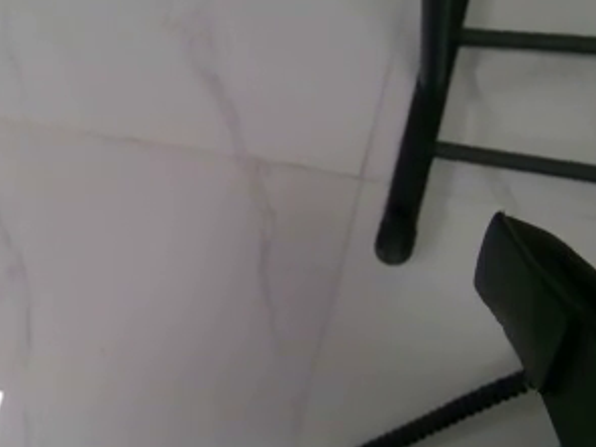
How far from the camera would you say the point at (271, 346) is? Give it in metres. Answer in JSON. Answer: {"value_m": 0.752}
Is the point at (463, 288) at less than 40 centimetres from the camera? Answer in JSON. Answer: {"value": false}
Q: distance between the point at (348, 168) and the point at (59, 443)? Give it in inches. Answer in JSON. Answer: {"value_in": 18.8}
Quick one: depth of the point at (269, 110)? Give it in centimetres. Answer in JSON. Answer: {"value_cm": 83.8}
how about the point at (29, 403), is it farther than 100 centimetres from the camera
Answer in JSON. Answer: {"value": false}
